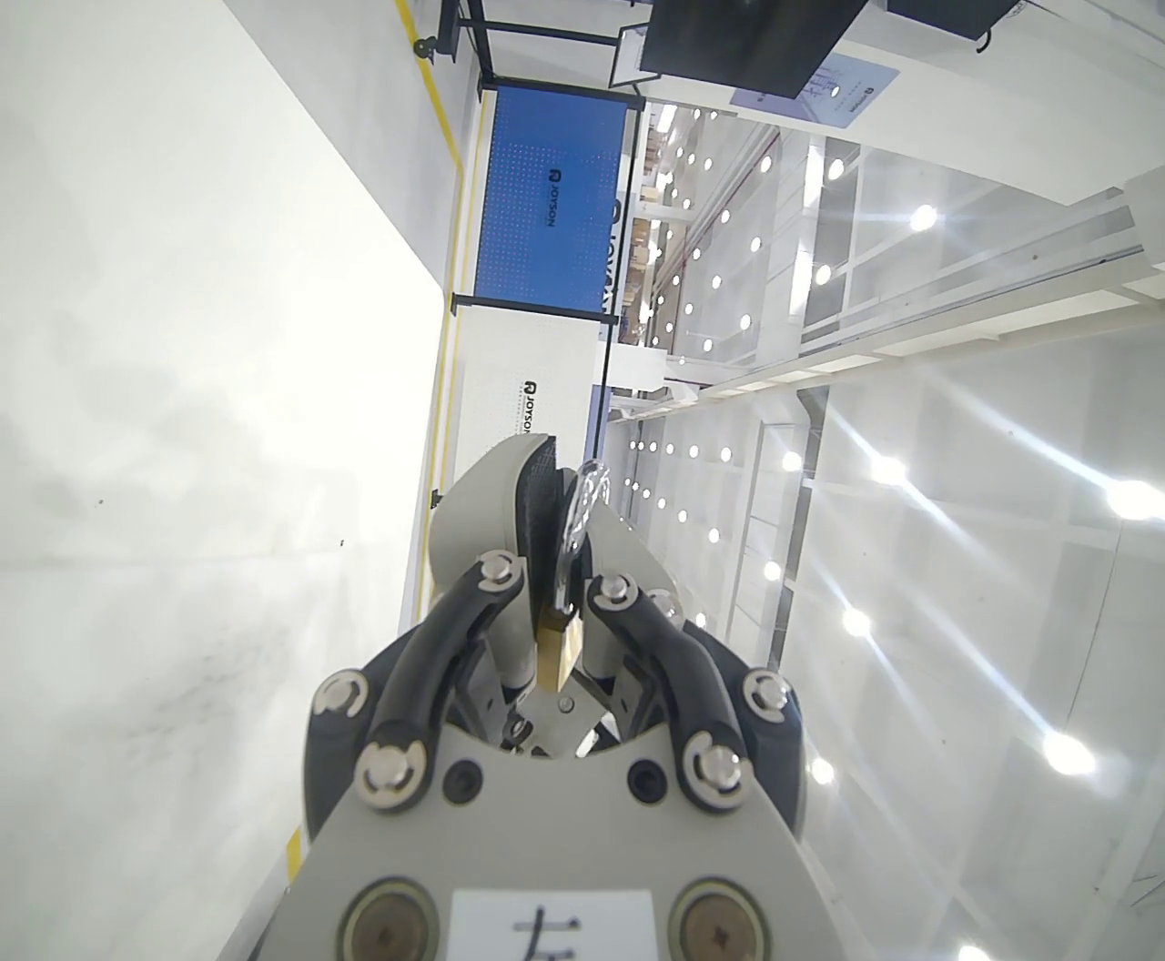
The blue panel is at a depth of 2.99m.
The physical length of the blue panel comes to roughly 1.41m.
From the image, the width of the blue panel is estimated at 0.89m.
